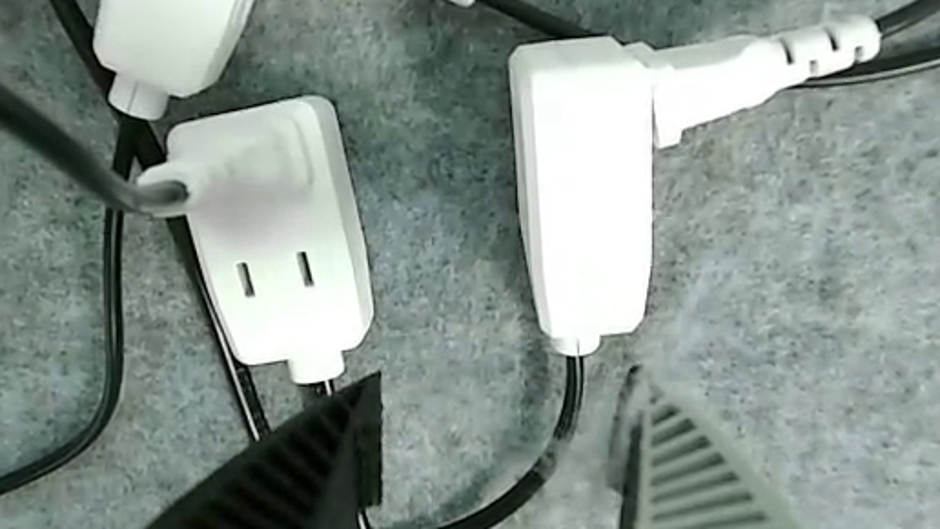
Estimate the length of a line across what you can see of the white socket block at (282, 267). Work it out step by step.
Real size: about 5.7 cm
Edge pixels: (246, 109), (309, 383)
Size in the image = sqrt((309 - 246)^2 + (383 - 109)^2) = 281 px
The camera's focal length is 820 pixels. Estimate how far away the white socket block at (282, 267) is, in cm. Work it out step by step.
Distance = focal length * real size / size in the image = 820 * 5.7 / 281 = 16.6 cm
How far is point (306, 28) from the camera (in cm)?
16.2
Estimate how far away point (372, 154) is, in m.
0.168
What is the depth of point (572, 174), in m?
0.133
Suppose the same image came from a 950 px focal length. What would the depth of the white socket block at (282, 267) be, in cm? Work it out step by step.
Distance = focal length * real size / size in the image = 950 * 5.7 / 281 = 19.3 cm
